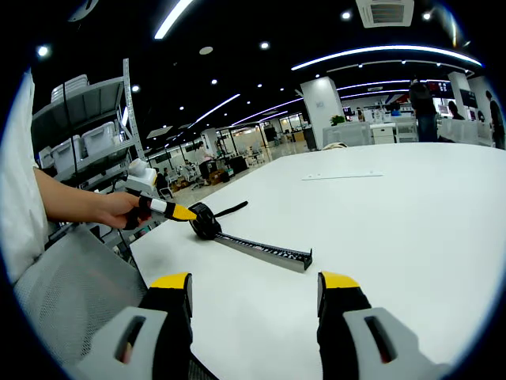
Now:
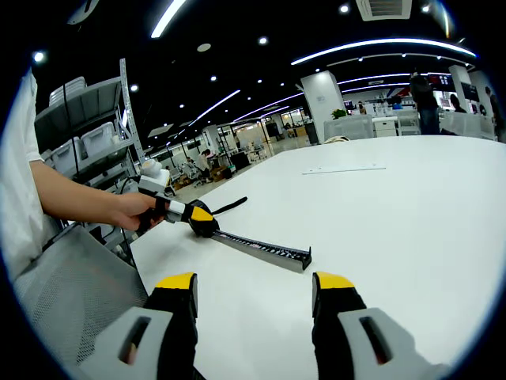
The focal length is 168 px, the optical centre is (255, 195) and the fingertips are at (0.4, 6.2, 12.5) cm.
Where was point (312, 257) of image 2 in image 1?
[313, 258]
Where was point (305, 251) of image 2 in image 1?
[306, 253]
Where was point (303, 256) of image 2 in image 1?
[305, 257]
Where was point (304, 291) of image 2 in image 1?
[305, 292]
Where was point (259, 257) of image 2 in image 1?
[261, 258]
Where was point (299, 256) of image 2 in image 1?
[300, 257]
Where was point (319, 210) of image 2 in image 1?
[319, 215]
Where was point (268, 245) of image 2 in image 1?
[271, 247]
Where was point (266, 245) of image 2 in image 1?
[269, 247]
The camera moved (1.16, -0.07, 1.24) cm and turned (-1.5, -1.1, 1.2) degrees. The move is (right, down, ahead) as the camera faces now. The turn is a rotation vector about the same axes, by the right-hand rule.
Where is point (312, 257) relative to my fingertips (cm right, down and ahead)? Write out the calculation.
In image 1: (313, 258)
Lens distortion: small
With the camera's turn undone = (313, 258) rotated by (1.5, 1.1, -1.2) degrees = (317, 252)
Disparity in x = 317 - 312 = 5 px, too small to triangulate
Depth ≈ 21.8 cm
Right of the camera ≈ 8.2 cm
Down from the camera ≈ 8.8 cm
From the fingertips = (right, down, depth) - fingertips = (8.2, 8.8, 21.8) - (0.4, 6.2, 12.5) = (7.8, 2.6, 9.3) cm
If I closed now, would that point be between the fingertips? no
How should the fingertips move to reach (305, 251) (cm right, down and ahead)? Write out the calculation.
In image 1: (306, 253)
Lens distortion: small
With the camera's turn undone = (306, 253) rotated by (1.5, 1.1, -1.2) degrees = (310, 247)
Disparity in x = 310 - 305 = 5 px, too small to triangulate
Depth ≈ 21.4 cm
Right of the camera ≈ 6.9 cm
Down from the camera ≈ 7.6 cm
From the fingertips = (right, down, depth) - fingertips = (6.9, 7.6, 21.4) - (0.4, 6.2, 12.5) = (6.5, 1.4, 8.9) cm
If I closed now, would that point be between the fingertips? no
